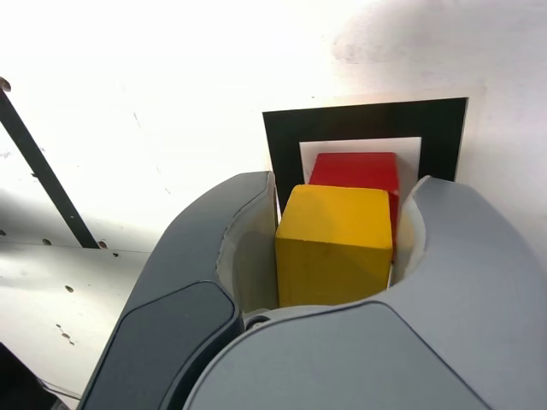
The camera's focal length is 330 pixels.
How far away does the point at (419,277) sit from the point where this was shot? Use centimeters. 6.7
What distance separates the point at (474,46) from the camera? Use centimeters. 13.7
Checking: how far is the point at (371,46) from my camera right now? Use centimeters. 14.7
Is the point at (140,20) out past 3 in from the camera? yes
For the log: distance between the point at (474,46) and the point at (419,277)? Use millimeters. 120
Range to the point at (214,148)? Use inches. 7.8
